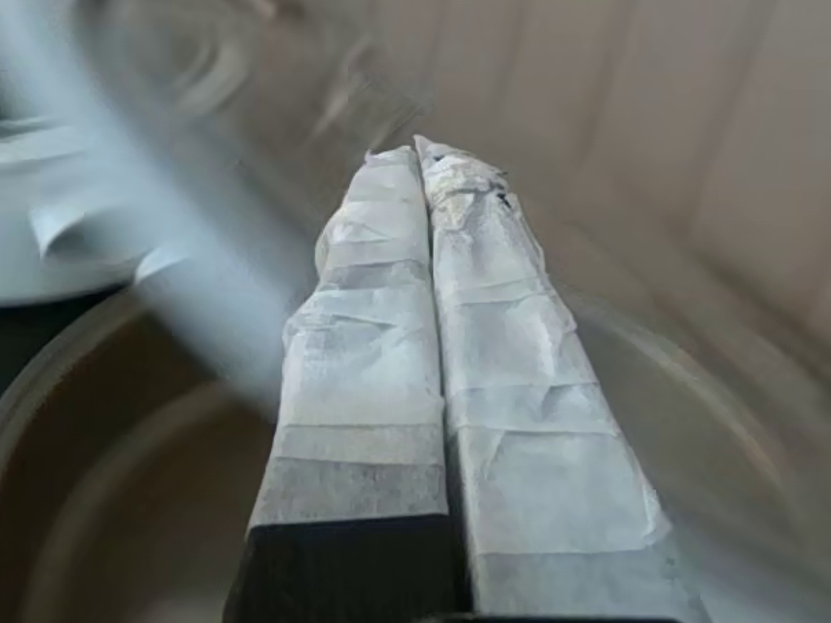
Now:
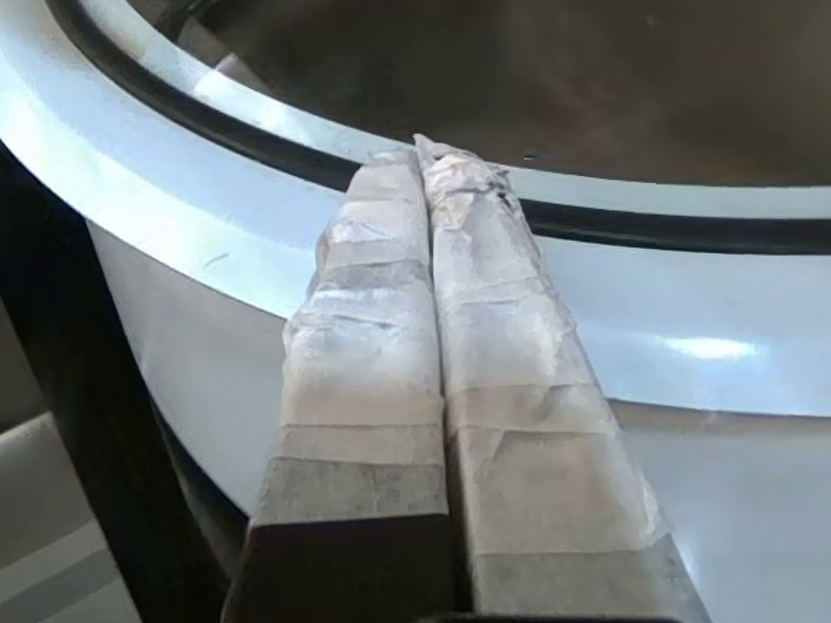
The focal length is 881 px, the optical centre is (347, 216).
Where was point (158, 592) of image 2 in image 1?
out of view
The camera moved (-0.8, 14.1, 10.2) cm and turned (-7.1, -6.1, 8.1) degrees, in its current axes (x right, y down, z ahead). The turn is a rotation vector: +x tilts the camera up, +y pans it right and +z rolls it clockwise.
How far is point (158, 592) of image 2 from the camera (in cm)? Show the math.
Same point in image 1: out of view, so can't triangulate
Estimated depth ≈ 22.0 cm
